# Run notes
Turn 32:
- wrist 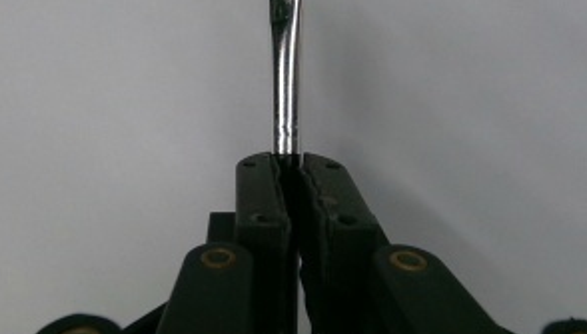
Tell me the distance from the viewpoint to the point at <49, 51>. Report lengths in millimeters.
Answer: 147
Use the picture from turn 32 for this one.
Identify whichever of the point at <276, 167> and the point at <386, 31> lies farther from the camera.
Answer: point at <386, 31>
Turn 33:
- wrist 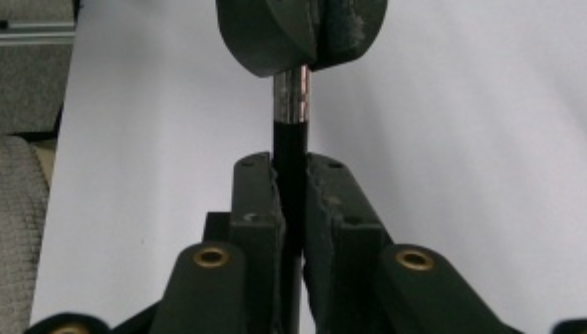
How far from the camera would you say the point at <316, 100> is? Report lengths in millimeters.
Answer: 246
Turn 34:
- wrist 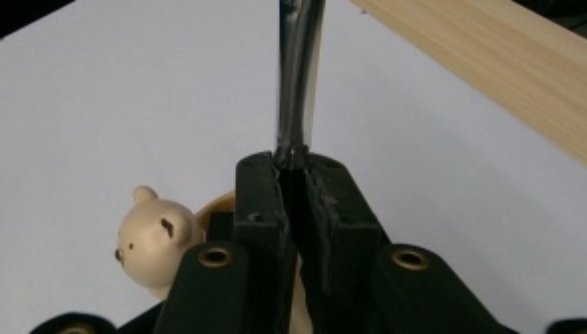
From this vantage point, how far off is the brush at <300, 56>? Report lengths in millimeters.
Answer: 84
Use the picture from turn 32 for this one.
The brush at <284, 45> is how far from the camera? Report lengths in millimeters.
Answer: 89
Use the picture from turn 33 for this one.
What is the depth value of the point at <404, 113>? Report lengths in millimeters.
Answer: 249
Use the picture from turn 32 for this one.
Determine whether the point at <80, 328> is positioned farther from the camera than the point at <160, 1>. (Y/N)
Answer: N
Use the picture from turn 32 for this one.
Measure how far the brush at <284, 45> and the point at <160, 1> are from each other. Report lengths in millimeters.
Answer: 84
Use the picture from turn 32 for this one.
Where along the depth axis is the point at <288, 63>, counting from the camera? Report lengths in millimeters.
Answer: 91
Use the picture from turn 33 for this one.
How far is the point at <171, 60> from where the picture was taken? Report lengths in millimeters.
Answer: 248
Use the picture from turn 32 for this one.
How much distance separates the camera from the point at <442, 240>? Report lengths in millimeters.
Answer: 135
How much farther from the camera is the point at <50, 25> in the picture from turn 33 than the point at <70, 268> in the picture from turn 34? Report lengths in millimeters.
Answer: 797
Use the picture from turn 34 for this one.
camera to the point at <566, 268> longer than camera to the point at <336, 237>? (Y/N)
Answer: Y
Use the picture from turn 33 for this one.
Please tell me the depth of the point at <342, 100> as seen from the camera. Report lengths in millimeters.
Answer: 248
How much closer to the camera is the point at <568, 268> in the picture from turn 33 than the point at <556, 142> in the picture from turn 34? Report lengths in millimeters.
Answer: 55
